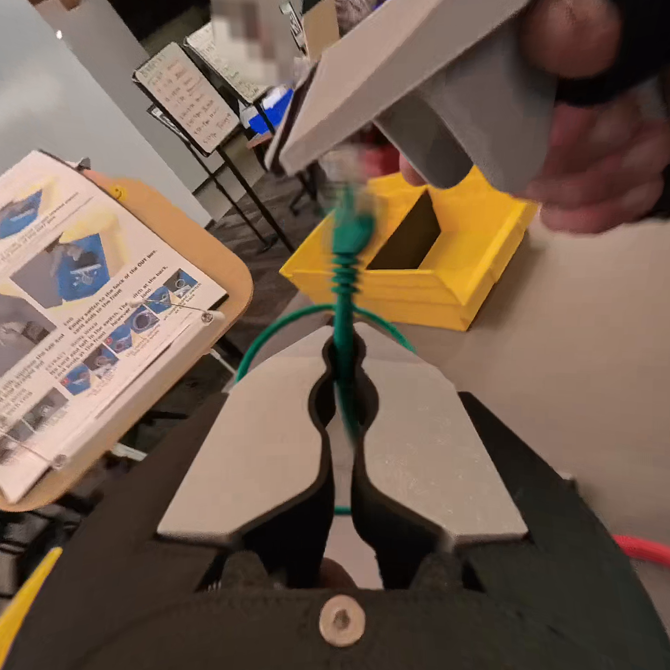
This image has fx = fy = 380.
Give me the direct distance from the yellow bin near [421, 286] to the spot at pixel [265, 321]. Answer in a sentence. -> The yellow bin near [421, 286] and the spot at pixel [265, 321] are 2.05 meters apart.
Which one is closer up, the yellow bin near [421, 286] or the plug near [350, 227]? Answer in a sentence. -> The yellow bin near [421, 286] and the plug near [350, 227] differ in depth, and the closer of them is the plug.
Of the spot at pixel [84, 486] and the spot at pixel [51, 70], which one is farther from the camera? Answer in a sentence. -> Depth comparison of the spot at pixel [51, 70] and the spot at pixel [84, 486]: the farther is the spot at pixel [51, 70].
For this image, is the camera closer to the spot at pixel [88, 402] or not, when compared with the spot at pixel [95, 123]? Return a boolean. -> true
Need depth of the spot at pixel [256, 255] from the camera. Answer in a sentence. -> Along the camera's viewing axis, the spot at pixel [256, 255] is 3.31 meters out.
Please identify which of the spot at pixel [265, 321] and the spot at pixel [625, 343] is nearest the camera. Answer in a sentence. -> In the comparison between the spot at pixel [265, 321] and the spot at pixel [625, 343], the closer to the camera is the spot at pixel [625, 343].
